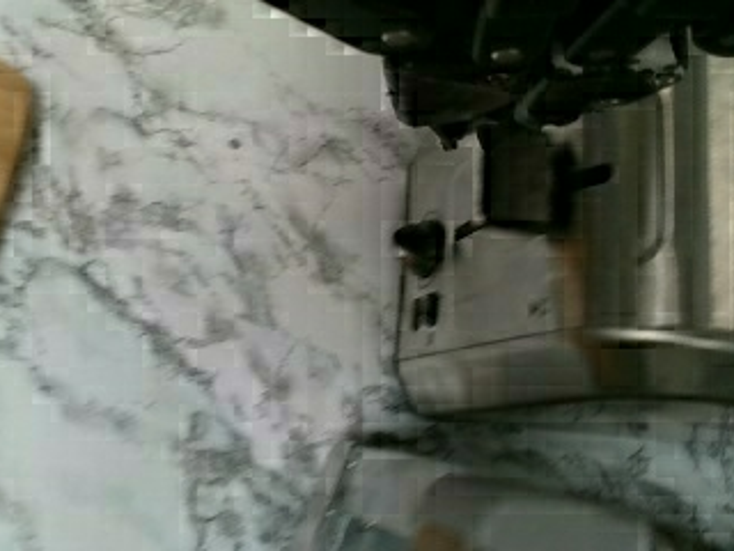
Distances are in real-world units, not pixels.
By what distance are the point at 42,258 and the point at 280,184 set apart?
0.125m

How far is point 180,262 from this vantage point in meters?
0.356

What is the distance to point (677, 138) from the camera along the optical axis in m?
0.246

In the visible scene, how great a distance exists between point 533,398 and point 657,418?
0.680 feet

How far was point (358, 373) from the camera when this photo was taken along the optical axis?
1.243ft

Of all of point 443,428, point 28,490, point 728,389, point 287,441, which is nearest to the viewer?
point 728,389

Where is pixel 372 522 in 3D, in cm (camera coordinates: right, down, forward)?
(0.2, 9.2, 26.6)

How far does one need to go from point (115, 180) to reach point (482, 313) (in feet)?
0.638

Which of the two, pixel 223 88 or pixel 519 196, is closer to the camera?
pixel 519 196

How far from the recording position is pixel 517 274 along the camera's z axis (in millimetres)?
274

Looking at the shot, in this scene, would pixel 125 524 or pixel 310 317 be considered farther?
pixel 310 317

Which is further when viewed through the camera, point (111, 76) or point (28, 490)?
point (111, 76)

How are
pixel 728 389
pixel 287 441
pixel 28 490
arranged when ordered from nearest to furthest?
pixel 728 389, pixel 28 490, pixel 287 441

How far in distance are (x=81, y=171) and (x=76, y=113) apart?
1.19 inches

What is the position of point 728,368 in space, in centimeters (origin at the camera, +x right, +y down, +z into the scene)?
(11.8, 3.0, 23.6)

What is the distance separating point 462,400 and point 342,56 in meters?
0.214

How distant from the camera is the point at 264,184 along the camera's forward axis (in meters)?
0.380

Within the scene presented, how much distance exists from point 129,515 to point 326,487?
0.310 ft

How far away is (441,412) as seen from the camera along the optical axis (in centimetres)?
33.3

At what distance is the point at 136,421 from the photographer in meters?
0.335

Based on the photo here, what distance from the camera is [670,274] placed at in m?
0.239

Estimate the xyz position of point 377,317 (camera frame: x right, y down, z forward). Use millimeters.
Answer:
(6, 23, 388)

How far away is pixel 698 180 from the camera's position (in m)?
0.244
